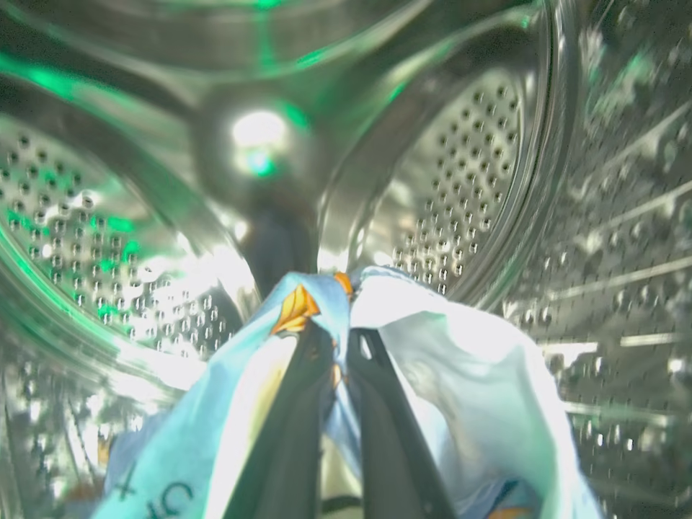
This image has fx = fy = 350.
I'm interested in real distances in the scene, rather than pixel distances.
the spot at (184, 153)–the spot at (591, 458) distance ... 354 mm
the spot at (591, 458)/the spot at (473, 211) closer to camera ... the spot at (591, 458)
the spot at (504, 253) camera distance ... 325 mm
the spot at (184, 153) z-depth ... 285 mm
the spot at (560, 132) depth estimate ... 281 mm
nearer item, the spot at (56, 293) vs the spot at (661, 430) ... the spot at (661, 430)
